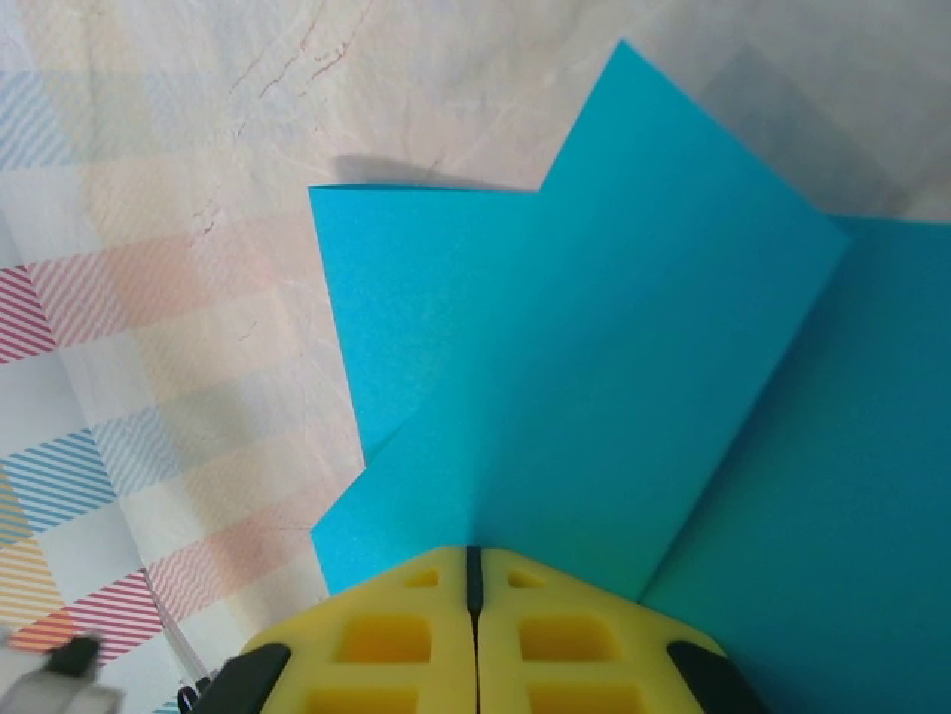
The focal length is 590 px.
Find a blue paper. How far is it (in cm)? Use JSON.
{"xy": [580, 420], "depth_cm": 6.7}
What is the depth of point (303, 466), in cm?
14.3
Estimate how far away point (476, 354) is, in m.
0.08
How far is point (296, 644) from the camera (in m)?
0.06
